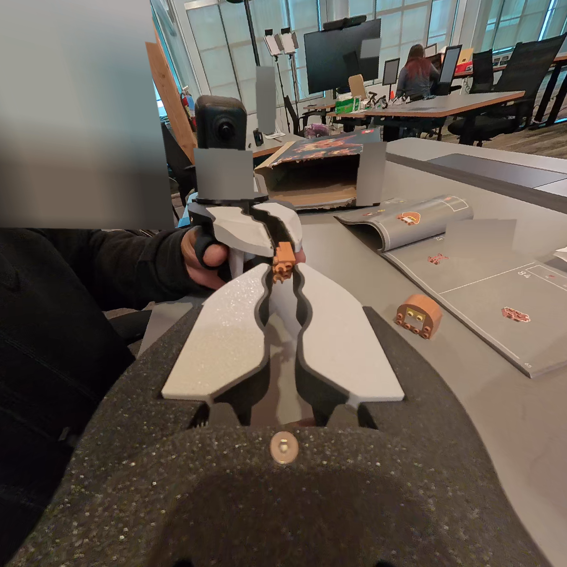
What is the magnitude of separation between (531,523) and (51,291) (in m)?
0.38

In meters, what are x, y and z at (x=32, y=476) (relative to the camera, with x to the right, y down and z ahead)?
(-0.162, 0.124, 0.154)

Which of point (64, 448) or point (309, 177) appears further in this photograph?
point (309, 177)

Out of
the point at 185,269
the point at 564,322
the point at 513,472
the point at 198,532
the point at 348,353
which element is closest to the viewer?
the point at 198,532

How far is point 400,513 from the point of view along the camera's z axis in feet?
0.14

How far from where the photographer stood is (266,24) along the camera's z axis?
4.82m

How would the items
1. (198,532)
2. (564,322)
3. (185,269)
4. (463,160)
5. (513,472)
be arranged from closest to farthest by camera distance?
(198,532) → (513,472) → (564,322) → (185,269) → (463,160)

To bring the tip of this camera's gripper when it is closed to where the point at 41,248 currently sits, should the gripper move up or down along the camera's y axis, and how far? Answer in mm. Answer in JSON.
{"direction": "up", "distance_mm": 26}

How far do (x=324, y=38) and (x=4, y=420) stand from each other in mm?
6315

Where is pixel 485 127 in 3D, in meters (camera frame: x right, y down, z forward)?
(1.815, -1.401, 2.136)

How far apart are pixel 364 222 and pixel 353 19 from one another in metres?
6.39

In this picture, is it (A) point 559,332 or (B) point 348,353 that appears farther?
(A) point 559,332

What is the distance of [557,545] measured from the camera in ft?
0.38

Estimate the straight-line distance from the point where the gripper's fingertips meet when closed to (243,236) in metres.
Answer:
0.04

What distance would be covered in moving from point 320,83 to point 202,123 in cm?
593.9

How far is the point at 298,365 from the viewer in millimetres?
75

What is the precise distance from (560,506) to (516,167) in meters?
0.56

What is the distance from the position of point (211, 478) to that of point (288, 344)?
7.58 inches

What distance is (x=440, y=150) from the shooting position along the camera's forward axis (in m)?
0.63

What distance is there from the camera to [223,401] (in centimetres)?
6.4

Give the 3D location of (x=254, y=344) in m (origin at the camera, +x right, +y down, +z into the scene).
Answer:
(-0.009, 0.020, 0.078)

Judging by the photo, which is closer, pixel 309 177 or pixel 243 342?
pixel 243 342

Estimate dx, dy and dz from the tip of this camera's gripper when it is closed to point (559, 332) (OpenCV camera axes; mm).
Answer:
(223, 49, 48)

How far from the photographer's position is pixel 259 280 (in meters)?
0.11

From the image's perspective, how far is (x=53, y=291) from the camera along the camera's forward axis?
0.744 feet

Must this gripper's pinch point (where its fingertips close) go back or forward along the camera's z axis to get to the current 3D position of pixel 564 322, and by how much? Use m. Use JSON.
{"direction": "forward", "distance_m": 0.054}

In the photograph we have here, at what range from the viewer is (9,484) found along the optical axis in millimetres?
143
